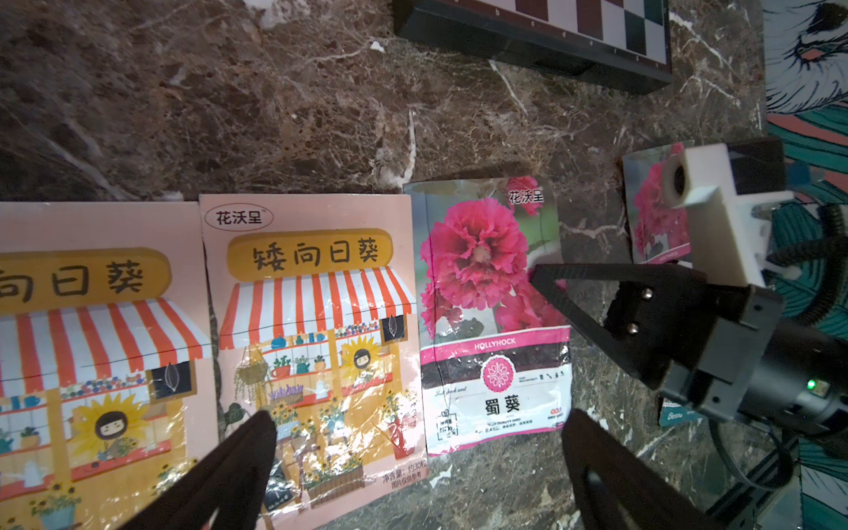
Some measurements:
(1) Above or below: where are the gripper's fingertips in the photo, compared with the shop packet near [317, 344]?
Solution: below
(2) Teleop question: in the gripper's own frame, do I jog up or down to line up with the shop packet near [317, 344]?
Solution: down
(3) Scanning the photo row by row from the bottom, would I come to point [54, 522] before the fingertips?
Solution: yes
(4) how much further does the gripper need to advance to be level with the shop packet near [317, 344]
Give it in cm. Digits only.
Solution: 6.6
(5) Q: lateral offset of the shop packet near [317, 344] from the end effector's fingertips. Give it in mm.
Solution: 56 to the left
